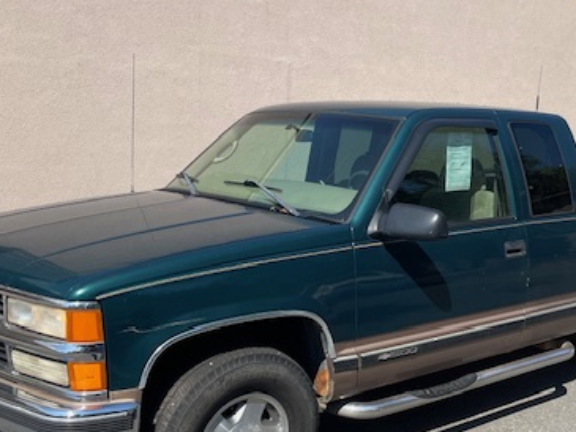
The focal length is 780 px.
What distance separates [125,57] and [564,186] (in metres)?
4.41

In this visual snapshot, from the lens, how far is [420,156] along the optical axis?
415 cm

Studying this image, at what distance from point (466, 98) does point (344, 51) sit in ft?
6.94

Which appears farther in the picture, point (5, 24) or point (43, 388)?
point (5, 24)

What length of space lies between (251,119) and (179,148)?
2.98 m

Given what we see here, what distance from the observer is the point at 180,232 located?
3.62m

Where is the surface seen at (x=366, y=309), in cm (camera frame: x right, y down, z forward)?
(38, 46, 375)

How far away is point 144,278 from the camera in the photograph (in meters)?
3.14

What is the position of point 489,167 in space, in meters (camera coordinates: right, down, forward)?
(1.18, -0.28, 4.50)

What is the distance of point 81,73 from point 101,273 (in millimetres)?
4602

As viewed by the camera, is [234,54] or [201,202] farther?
[234,54]

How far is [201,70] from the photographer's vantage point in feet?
26.1

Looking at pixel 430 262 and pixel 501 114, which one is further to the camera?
pixel 501 114

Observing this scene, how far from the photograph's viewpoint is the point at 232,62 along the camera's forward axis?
8.14 m

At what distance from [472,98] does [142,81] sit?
4597 mm

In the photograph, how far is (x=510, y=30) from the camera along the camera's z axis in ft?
34.4

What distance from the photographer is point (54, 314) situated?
10.1 ft

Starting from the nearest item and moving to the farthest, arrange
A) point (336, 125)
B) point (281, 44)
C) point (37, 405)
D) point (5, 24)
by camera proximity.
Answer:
point (37, 405) → point (336, 125) → point (5, 24) → point (281, 44)

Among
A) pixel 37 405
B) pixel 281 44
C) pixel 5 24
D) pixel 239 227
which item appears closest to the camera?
pixel 37 405

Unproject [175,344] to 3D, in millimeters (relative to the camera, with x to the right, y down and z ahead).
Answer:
(-469, 543, 3311)

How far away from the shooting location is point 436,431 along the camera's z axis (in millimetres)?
4616

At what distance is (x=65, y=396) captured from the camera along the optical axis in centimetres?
310

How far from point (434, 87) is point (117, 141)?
4188mm
